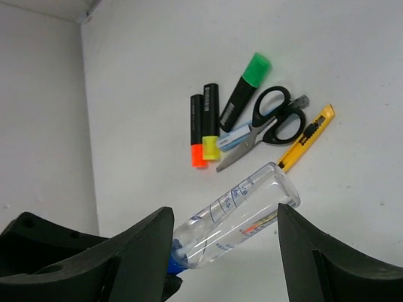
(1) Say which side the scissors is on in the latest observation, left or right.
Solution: right
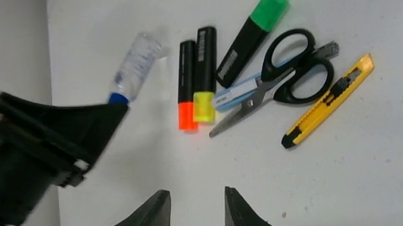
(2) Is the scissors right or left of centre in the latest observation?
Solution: right
